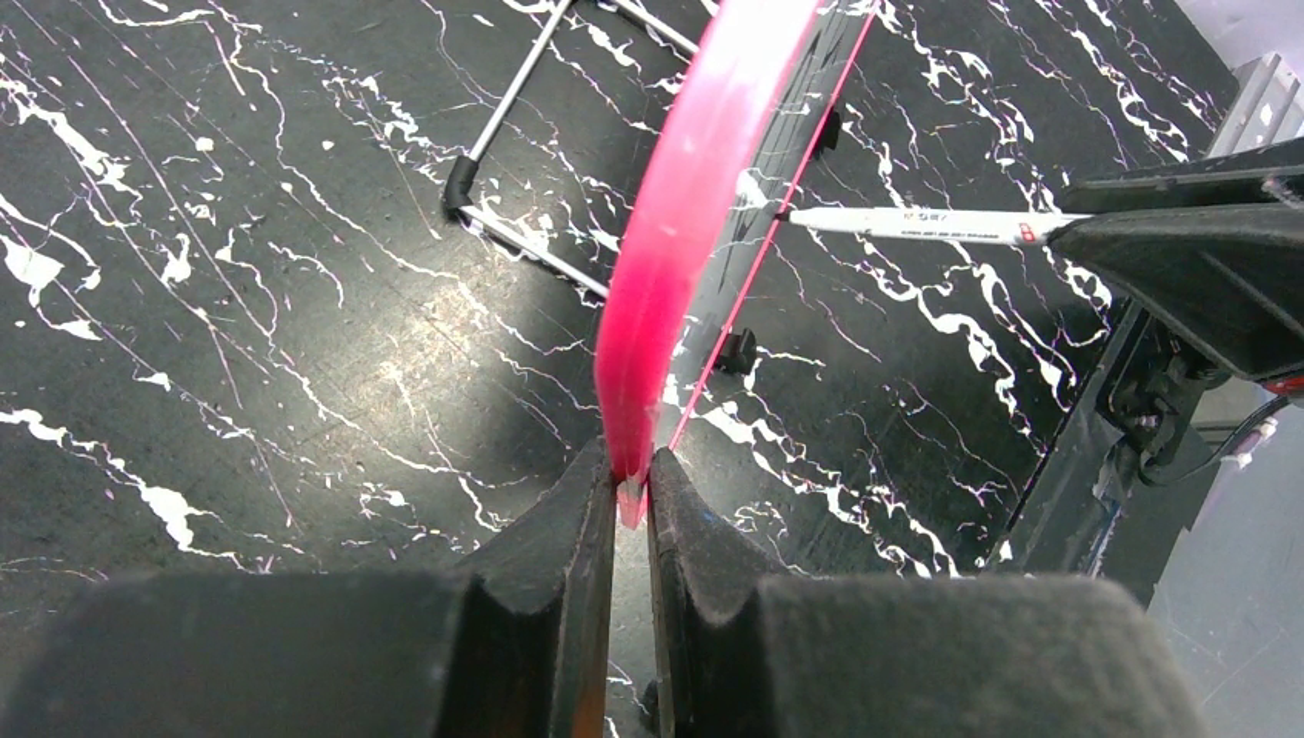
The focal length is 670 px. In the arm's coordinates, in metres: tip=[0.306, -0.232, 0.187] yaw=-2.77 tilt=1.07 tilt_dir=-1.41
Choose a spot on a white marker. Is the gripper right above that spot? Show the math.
White marker: pixel (1007, 229)
Spot straight below the gripper: (506, 469)
Offset right in the picture ≈ 0.136 m
Offset up in the picture ≈ 0.076 m
Picture right, in the arm's axes = (cos(yaw), sin(yaw)) = (cos(-2.77), sin(-2.77)) = (-0.932, -0.363)
Picture up, in the arm's axes = (-sin(yaw), cos(yaw)) = (0.363, -0.932)
Move = offset right · picture right + offset up · picture up = 0.136 · (-0.932, -0.363) + 0.076 · (0.363, -0.932) = (-0.099, -0.120) m
Goal = tip + move = (0.306, -0.232) + (-0.099, -0.120) = (0.207, -0.352) m
Distance to move = √((-0.099)² + (-0.120)²) = 0.156 m
Lined up (within 0.02 m)? 0.156 ≥ 0.02, so no
